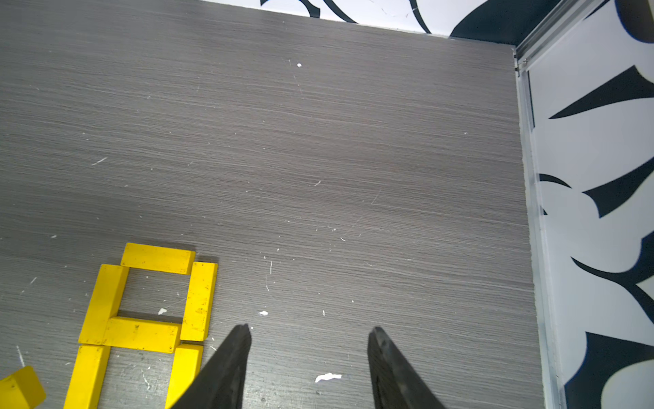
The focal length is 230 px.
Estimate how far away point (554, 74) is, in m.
0.402
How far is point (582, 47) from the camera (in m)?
0.363
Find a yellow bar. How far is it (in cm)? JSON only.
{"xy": [205, 270], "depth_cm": 31.1}
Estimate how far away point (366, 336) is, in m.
0.304
